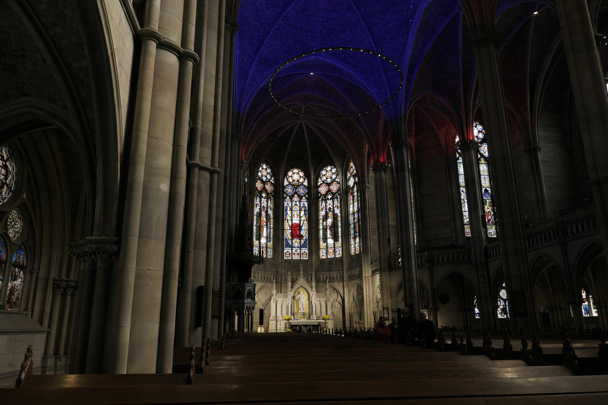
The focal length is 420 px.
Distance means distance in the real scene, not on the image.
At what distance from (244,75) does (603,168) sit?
17.8m

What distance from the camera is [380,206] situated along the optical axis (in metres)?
26.1

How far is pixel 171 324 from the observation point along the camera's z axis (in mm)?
6703

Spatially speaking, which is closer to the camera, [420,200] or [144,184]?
[144,184]

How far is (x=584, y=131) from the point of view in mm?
9953

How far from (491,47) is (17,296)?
1840cm

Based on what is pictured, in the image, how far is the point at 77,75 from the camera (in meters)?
7.04

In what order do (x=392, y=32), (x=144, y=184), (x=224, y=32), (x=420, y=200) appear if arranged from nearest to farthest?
(x=144, y=184), (x=224, y=32), (x=392, y=32), (x=420, y=200)

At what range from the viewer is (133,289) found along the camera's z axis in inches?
235

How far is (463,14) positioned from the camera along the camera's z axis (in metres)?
17.2

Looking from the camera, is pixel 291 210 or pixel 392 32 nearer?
pixel 392 32

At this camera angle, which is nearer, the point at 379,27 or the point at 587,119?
the point at 587,119

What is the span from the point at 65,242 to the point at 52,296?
1886mm

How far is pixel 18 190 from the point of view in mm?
13664

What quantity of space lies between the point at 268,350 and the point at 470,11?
14.6 m

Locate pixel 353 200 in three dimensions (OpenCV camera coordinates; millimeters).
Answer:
(3864, -162, 32875)

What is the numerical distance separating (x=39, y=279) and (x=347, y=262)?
70.7 feet

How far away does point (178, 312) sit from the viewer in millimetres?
9523

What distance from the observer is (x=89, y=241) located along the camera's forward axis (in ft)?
19.6

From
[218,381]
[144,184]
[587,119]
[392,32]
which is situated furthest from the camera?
[392,32]

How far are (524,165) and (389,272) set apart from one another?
9665mm

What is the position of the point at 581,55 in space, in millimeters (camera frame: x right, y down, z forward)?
(6770, -3593, 10242)

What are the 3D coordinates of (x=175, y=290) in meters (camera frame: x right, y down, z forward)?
(-2.14, 1.47, 6.98)
